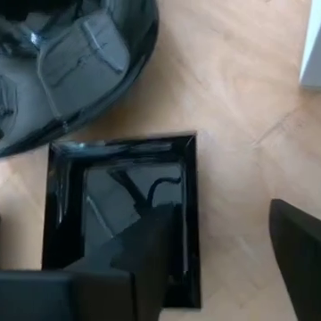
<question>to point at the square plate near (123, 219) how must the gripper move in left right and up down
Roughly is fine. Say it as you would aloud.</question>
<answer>left four centimetres, down one centimetre</answer>
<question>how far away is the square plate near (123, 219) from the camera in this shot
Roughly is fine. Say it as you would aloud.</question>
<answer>twelve centimetres</answer>
